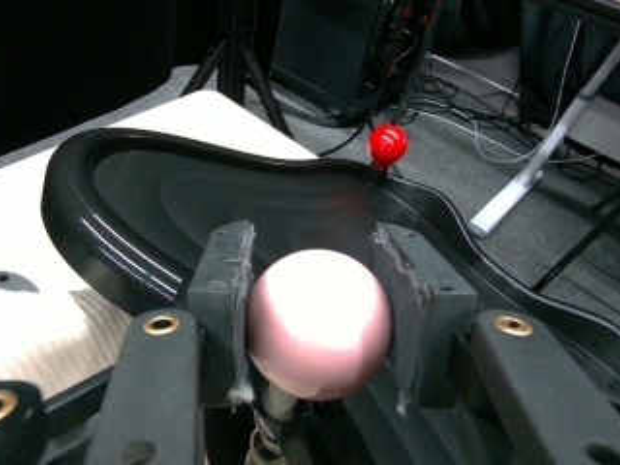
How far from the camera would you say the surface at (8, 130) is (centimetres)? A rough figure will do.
Looks like 103 centimetres.
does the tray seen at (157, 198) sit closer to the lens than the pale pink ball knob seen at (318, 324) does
no
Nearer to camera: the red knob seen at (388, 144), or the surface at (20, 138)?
Closer: the red knob seen at (388, 144)
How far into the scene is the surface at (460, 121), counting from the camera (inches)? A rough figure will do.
It's roughly 76 inches from the lens.
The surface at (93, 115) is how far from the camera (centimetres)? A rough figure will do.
Its depth is about 125 centimetres.
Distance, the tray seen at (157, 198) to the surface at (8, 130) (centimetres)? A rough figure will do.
About 114 centimetres, straight-line.
